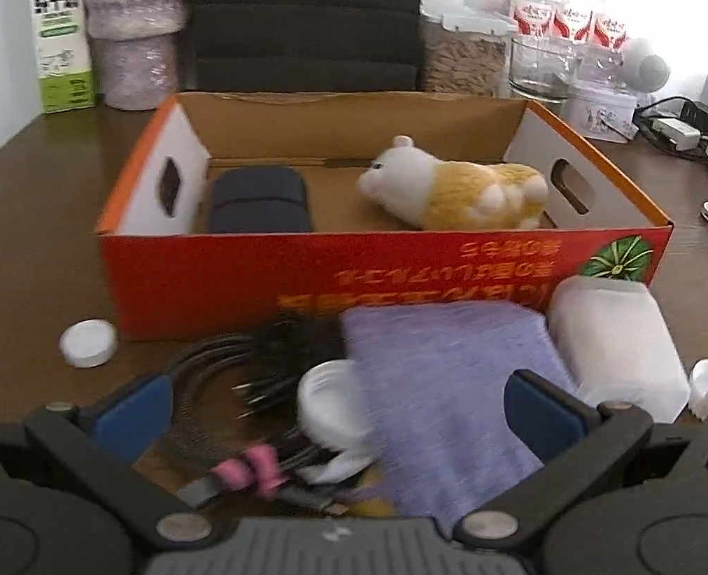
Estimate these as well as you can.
Next, the distance between the surface at x=580, y=126 and the surface at x=137, y=11. Answer in a sentence. -> The surface at x=580, y=126 and the surface at x=137, y=11 are 22 inches apart.
So which is further, the surface at x=575, y=566 or the surface at x=137, y=11? Answer in a sentence. -> As for the surface at x=575, y=566 and the surface at x=137, y=11, the farther away is the surface at x=137, y=11.
Give the depth of the surface at x=60, y=227 relative to the camera. Answer in a sentence. -> In this image, the depth of the surface at x=60, y=227 is roughly 14 inches.
i need the depth for the surface at x=296, y=469
Answer in a sentence. -> Relative to the camera, the surface at x=296, y=469 sits at a depth of 8 inches.
